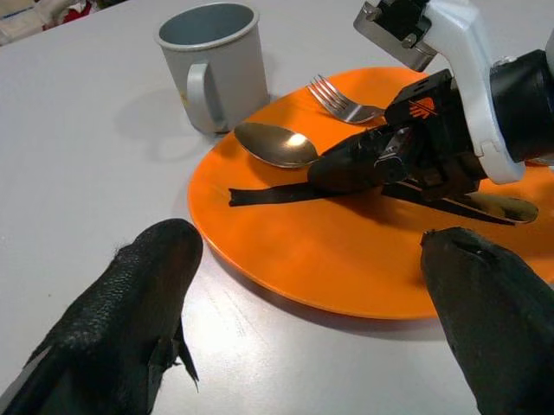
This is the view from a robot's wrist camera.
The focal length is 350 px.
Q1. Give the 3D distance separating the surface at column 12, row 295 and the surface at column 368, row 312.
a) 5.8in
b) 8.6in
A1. b

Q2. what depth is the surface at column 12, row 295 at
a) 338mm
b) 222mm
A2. b

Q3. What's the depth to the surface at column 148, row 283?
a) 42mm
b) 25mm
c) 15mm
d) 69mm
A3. d

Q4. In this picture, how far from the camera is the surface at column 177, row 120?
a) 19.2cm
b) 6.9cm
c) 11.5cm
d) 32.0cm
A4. d

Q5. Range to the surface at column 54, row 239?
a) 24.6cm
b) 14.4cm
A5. a

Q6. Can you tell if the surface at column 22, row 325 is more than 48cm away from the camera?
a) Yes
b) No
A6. b

